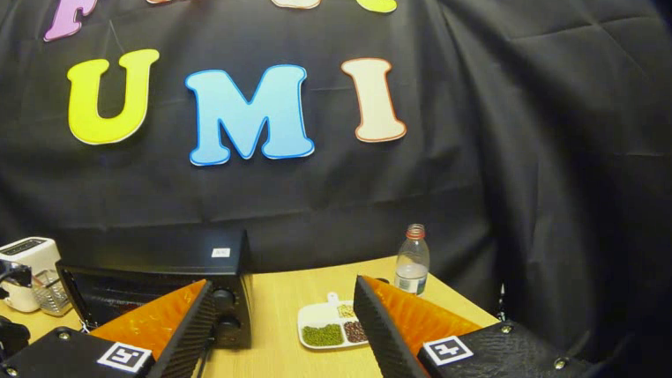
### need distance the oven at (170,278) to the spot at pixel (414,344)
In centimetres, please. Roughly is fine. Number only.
37

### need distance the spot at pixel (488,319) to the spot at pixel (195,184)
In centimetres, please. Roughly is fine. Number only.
75

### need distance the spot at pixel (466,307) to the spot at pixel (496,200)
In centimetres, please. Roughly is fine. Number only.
48

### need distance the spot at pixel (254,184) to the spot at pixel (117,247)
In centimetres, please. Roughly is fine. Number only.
38

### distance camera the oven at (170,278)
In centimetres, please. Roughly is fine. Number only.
34

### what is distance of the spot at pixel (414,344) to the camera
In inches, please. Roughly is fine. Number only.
3

